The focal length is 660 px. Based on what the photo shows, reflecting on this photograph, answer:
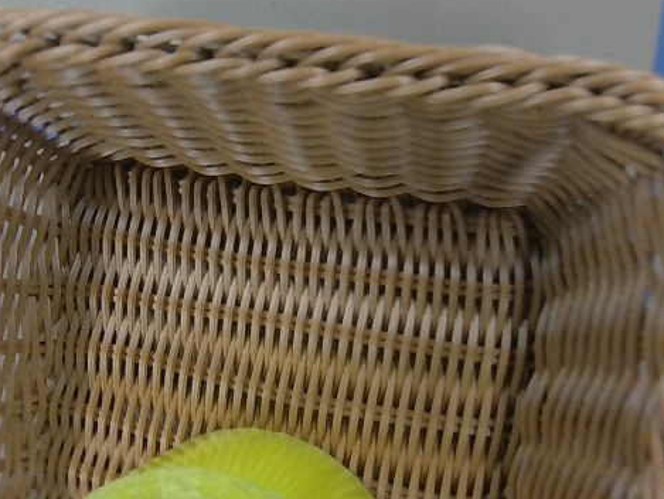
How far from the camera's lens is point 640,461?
156 millimetres

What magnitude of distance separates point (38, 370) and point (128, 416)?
0.122ft

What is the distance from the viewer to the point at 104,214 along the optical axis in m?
0.246

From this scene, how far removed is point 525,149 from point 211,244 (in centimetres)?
11.5

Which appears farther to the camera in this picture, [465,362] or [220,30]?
[465,362]

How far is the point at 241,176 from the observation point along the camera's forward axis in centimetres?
23.6

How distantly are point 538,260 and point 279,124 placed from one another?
0.093 m

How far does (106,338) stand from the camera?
0.806 feet

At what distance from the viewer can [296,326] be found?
0.752 ft

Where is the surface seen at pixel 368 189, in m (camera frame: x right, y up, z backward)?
(0.012, 0.020, -0.220)

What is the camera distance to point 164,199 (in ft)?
0.802

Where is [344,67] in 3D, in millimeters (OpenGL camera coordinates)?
(3, 47, -171)

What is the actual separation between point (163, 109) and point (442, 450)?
0.141 metres

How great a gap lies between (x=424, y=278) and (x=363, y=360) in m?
0.036

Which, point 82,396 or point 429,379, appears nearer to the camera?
point 429,379

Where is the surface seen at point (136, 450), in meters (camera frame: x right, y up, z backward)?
(-0.072, -0.074, -0.243)

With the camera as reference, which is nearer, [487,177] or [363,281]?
[487,177]

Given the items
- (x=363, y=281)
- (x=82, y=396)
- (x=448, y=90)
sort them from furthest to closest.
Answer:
(x=82, y=396)
(x=363, y=281)
(x=448, y=90)

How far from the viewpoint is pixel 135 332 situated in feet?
0.799

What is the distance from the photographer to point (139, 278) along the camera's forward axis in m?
0.244

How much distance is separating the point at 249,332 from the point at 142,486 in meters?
0.071

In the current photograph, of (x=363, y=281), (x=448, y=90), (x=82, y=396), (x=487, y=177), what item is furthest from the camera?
(x=82, y=396)

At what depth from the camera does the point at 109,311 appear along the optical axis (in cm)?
24.7
